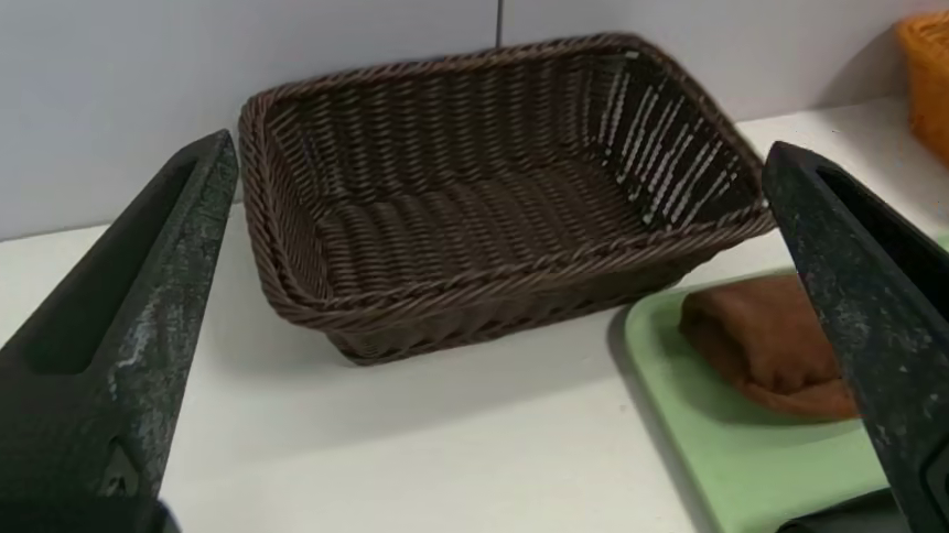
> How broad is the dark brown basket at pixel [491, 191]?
about 18.8 cm
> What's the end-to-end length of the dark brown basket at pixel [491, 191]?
about 29.3 cm
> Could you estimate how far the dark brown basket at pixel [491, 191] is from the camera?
about 53.0 cm
